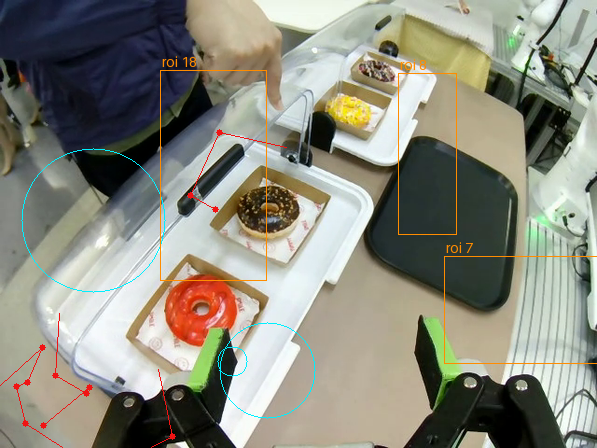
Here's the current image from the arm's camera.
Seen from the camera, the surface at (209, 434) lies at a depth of 75 millimeters.
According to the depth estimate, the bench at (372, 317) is 456 millimeters from the camera.
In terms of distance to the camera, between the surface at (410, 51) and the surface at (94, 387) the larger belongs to the surface at (410, 51).
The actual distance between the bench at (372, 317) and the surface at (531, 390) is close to 384 millimeters.
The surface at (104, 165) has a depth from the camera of 515 millimeters.
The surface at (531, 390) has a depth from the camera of 78 millimeters.
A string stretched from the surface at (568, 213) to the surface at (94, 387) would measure 1140 millimeters.
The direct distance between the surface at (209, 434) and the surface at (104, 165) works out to 581 millimeters.
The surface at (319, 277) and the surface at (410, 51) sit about 1478 millimeters from each other.
